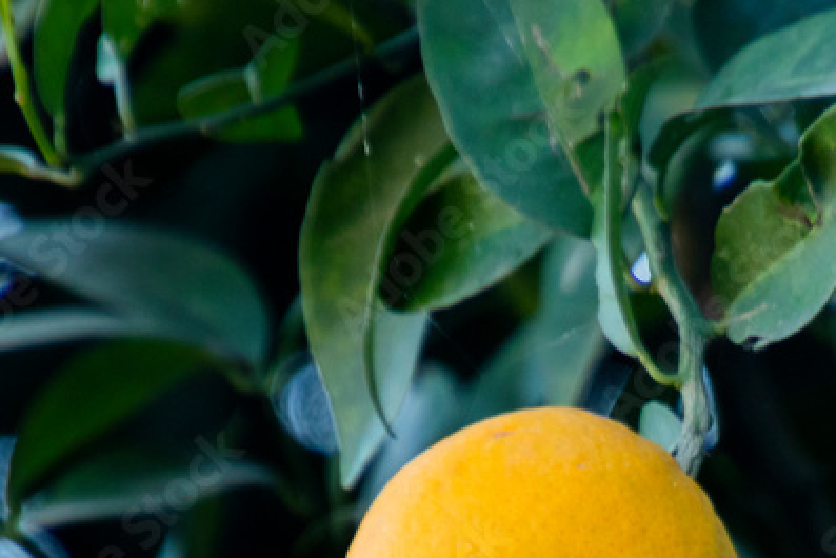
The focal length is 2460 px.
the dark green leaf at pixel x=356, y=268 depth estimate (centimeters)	46.5
